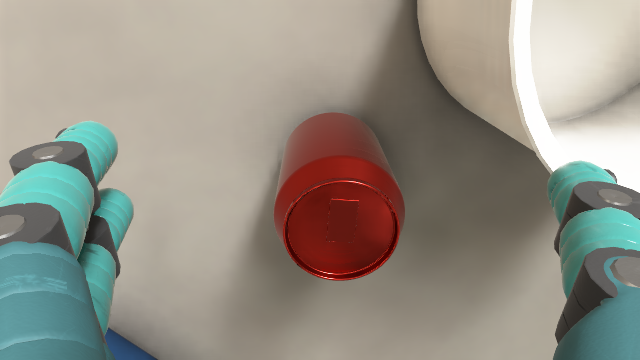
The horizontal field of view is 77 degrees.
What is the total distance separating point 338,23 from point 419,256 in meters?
0.196

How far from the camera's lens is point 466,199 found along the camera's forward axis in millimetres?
317

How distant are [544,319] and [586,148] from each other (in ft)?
0.666

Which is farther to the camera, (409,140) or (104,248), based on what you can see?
(409,140)

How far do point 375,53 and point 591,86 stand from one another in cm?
15.1

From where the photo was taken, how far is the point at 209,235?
32.7 centimetres

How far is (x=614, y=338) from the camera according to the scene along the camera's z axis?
0.063m

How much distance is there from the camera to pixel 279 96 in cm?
28.1

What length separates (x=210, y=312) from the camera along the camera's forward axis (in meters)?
0.360

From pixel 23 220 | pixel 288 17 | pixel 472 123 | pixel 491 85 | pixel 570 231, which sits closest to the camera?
pixel 23 220

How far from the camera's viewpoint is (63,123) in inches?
11.25

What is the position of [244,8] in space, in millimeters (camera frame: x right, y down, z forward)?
(-48, -109, 257)

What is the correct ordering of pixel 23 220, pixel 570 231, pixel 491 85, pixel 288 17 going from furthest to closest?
1. pixel 288 17
2. pixel 491 85
3. pixel 570 231
4. pixel 23 220

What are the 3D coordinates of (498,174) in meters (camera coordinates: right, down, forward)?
(0.136, -0.004, 0.309)

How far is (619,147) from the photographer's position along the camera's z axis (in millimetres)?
233

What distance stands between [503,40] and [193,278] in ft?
0.966

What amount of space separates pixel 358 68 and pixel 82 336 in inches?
9.70

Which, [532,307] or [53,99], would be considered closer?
[53,99]

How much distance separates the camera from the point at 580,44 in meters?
0.266

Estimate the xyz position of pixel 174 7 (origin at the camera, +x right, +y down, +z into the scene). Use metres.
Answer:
(-0.092, -0.109, 0.256)

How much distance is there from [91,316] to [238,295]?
30.5cm

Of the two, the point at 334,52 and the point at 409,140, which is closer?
the point at 334,52

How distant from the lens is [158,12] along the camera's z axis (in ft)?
0.843
